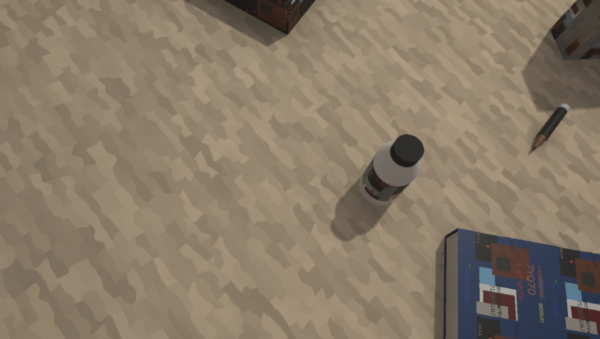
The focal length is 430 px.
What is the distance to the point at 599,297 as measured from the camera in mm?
451

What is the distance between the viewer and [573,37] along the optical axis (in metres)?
0.605

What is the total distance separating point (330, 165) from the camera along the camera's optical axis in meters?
0.516

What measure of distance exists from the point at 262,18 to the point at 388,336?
0.428m

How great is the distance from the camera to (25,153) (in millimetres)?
479

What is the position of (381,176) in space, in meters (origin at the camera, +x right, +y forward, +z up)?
(0.083, 0.443, -0.007)

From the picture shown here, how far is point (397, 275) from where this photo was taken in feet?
1.547

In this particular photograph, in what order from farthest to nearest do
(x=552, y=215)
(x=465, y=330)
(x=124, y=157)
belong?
1. (x=552, y=215)
2. (x=124, y=157)
3. (x=465, y=330)

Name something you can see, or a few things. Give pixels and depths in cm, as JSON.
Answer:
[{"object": "marker", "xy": [551, 124], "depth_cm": 56.1}, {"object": "bottle", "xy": [392, 169], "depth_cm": 43.0}]

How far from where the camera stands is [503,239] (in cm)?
46.5

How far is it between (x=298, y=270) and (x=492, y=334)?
0.202m

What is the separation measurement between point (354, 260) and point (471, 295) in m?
0.123

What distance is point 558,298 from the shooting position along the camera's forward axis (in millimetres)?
446

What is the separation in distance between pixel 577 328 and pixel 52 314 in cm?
52.1

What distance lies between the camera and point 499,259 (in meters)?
0.455

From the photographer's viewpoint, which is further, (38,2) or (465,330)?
(38,2)

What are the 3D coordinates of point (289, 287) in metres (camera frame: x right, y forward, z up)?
(-0.012, 0.453, -0.125)

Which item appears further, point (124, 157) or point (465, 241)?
point (124, 157)
